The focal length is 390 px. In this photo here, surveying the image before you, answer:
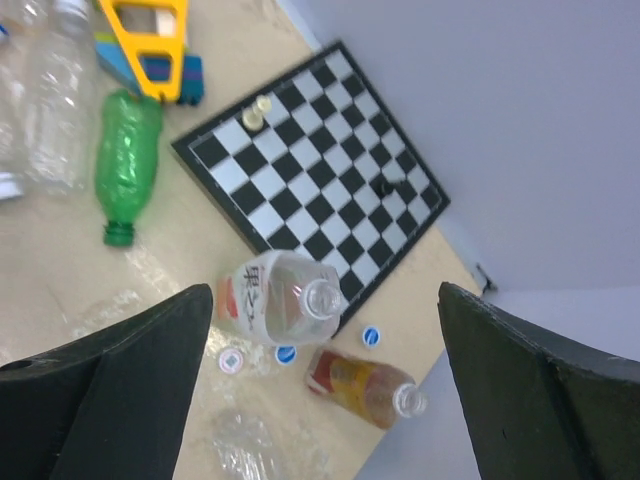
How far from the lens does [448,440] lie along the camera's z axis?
51.6 cm

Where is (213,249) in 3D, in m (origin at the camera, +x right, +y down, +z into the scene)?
(-0.140, 0.004, 0.482)

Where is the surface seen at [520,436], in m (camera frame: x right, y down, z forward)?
(0.042, 0.042, 0.086)

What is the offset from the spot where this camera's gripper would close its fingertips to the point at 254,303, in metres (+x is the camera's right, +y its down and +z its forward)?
(-0.065, 0.034, 0.206)

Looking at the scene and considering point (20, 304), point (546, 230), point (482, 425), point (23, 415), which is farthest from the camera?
point (546, 230)

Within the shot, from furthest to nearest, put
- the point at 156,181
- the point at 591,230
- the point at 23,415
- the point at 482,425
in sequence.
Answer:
the point at 591,230, the point at 156,181, the point at 482,425, the point at 23,415

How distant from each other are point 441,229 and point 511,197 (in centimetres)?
13.0

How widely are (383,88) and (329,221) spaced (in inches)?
9.19

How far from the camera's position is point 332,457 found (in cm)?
52.1

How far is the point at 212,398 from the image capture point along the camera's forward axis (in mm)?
460

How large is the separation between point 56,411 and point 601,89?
0.520m

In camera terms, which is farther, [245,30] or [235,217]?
[245,30]

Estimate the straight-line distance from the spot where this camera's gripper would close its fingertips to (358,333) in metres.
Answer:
0.429

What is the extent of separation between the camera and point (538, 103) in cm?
46.4

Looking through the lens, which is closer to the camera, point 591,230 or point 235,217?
point 235,217

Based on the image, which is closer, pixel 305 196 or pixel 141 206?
pixel 141 206

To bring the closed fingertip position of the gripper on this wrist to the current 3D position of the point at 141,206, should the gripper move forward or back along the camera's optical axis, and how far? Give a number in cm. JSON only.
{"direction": "forward", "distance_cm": 26.5}

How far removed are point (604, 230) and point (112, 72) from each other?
24.87 inches

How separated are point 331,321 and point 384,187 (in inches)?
12.01

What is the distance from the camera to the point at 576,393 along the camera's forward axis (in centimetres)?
6.6

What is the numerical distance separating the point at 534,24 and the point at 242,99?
0.345 meters

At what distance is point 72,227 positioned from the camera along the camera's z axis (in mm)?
415

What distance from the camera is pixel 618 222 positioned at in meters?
0.490

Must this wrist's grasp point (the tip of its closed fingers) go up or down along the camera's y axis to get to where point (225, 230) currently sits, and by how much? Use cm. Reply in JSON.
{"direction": "up", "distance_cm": 3.7}

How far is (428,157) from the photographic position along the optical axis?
0.637m

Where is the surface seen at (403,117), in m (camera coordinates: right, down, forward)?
(0.119, -0.202, 0.617)

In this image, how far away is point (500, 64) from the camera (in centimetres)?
46.3
